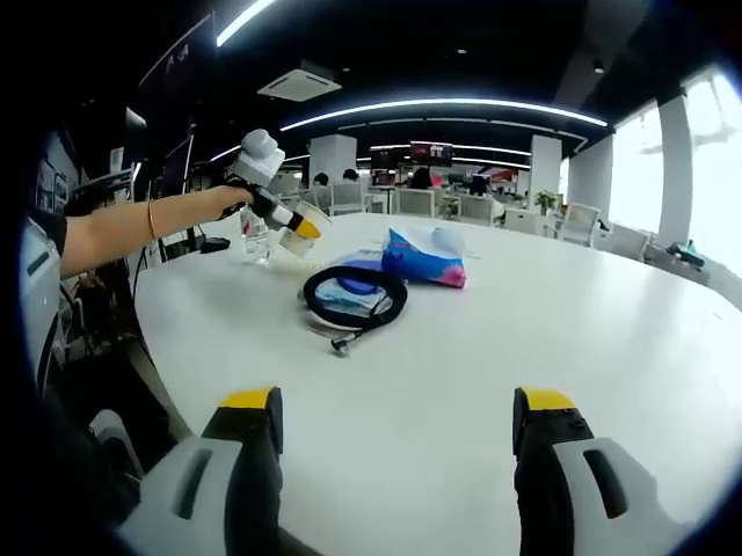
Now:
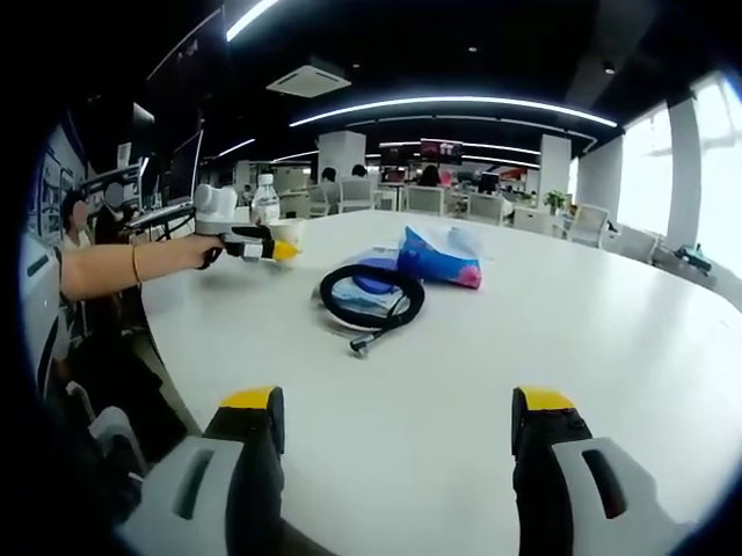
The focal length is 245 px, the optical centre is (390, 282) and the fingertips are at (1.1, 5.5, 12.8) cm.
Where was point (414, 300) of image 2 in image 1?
[396, 300]
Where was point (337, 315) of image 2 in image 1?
[321, 316]
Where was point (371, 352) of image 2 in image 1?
[352, 351]
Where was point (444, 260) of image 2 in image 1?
[428, 260]
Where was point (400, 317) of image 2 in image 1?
[381, 317]
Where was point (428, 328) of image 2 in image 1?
[412, 327]
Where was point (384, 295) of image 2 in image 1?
[367, 296]
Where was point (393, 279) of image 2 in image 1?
[377, 280]
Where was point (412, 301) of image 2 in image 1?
[395, 301]
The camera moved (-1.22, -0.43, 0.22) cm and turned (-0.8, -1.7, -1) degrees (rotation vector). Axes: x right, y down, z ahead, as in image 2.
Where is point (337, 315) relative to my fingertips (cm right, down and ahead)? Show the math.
In image 1: (321, 316)
Lens distortion: small
With the camera's turn undone = (321, 316) rotated by (0.8, 1.7, 1) degrees = (328, 311)
Disparity in x = 328 − 337 = -9 px, too small to triangulate
Estimated depth ≈ 26.5 cm
Right of the camera = (x − centre x) × depth / focal length = (337 − 390) × 26.5 / 245 = -5.7 cm
Down from the camera = (y − centre y) × depth / focal length = (315 − 282) × 26.5 / 245 = 3.6 cm
From the fingertips = (right, down, depth) − fingertips = (-5.7, 3.6, 26.5) − (1.1, 5.5, 12.8) = (-6.8, -1.9, 13.7) cm
Between the fingers? no
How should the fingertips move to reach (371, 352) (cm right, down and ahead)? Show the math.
In image 1: (352, 351)
Lens distortion: small
With the camera's turn undone = (352, 351) rotated by (0.8, 1.7, 1) degrees = (358, 346)
Disparity in x = 358 − 371 = -13 px
Pixels from centre = 358 − 390 = -32 px
Depth = (focal length × move right − pixels from centre × move ahead) / disparity = (245 × (-1.22) − (-32) × 0.22) / (-13) = (-298.9 − (-7.04)) / (-13) = -291.86 / (-13) = 22.5 cm
Right of the camera ≈ -1.7 cm
Down from the camera ≈ 6.7 cm
From the fingertips = (right, down, depth) − fingertips = (-1.7, 6.7, 22.5) − (1.1, 5.5, 12.8) = (-2.8, 1.2, 9.7) cm
Between the fingers? no
